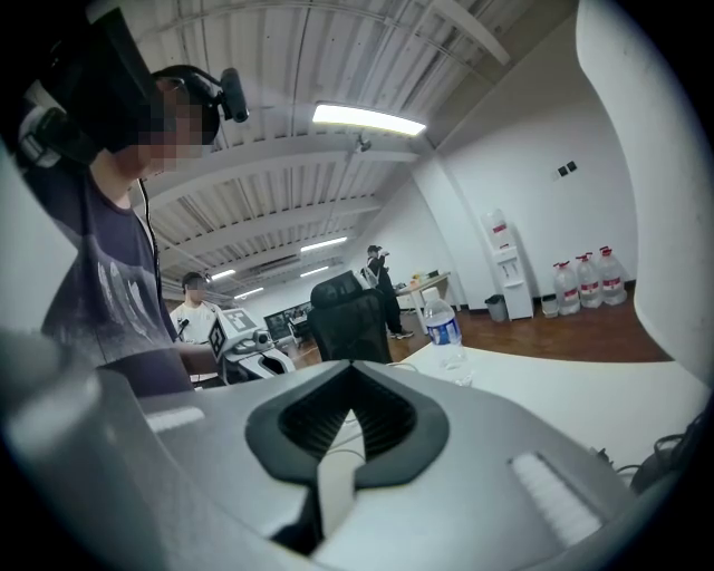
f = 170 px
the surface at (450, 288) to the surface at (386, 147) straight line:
2.45 m
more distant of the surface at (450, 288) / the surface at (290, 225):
the surface at (290, 225)
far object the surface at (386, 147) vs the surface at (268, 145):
the surface at (386, 147)
